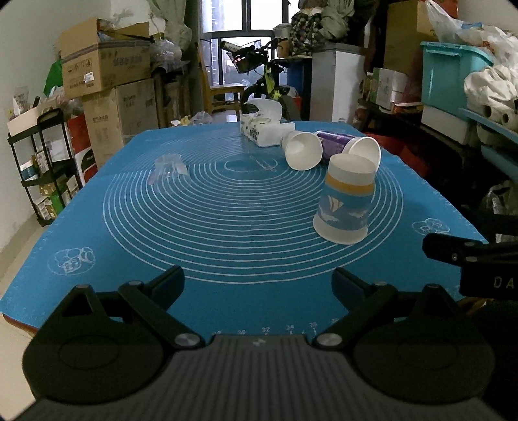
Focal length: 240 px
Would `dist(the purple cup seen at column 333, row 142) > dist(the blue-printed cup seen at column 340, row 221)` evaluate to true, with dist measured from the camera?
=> yes
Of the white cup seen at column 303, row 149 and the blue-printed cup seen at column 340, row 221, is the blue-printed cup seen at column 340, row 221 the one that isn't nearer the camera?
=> no
